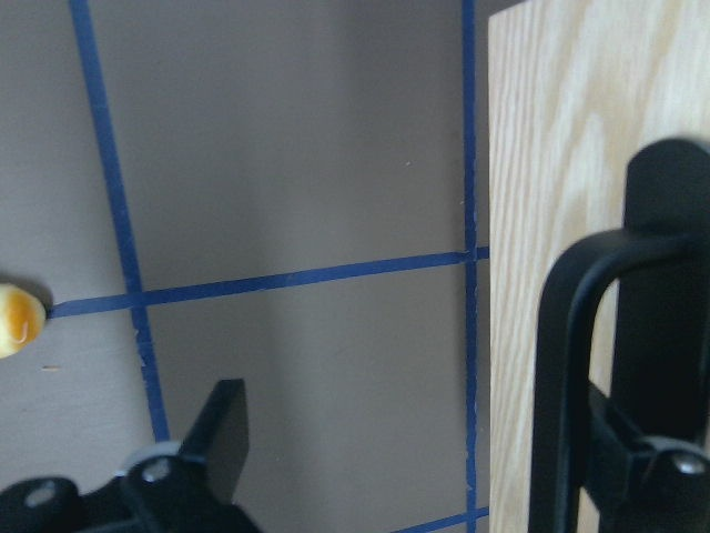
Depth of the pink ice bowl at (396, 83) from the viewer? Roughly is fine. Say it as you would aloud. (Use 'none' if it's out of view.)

none

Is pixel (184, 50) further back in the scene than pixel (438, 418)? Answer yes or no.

No.

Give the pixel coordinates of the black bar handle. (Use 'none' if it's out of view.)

(566, 365)

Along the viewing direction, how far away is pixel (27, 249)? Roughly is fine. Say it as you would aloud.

Three hundred thirty millimetres.

